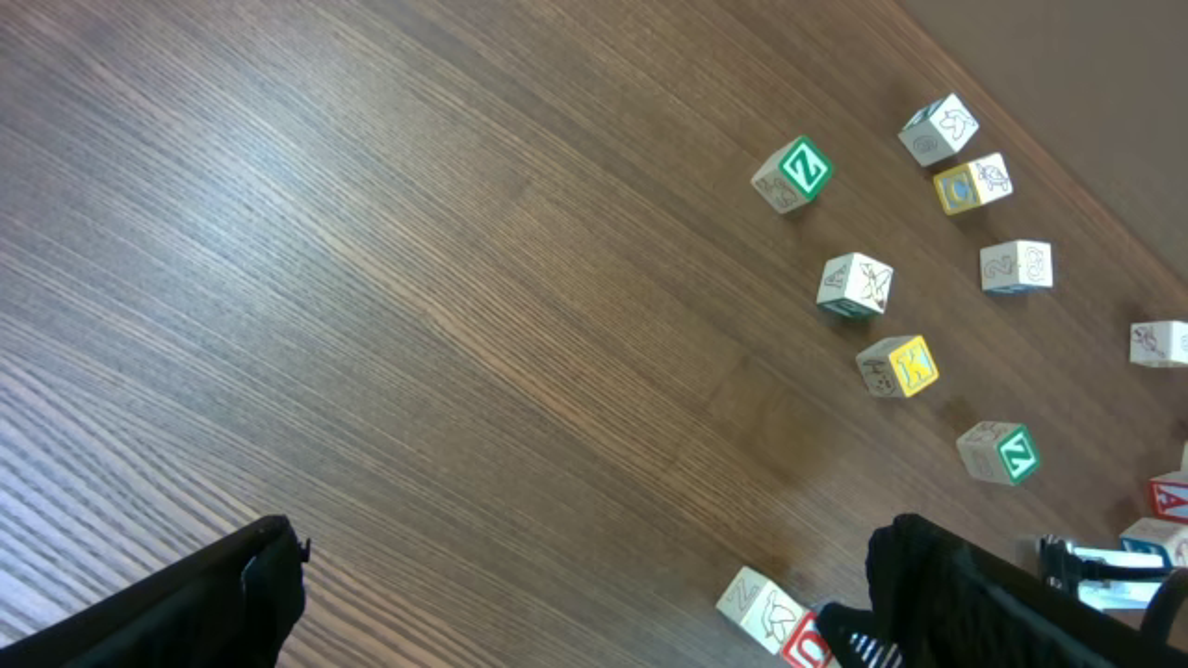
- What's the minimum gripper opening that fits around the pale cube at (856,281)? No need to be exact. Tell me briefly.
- It measures about 4 cm.
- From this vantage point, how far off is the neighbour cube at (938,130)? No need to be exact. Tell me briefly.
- The neighbour cube at (938,130) sits about 39 cm away.
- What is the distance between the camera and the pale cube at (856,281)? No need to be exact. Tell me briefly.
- I'd say 36 cm.
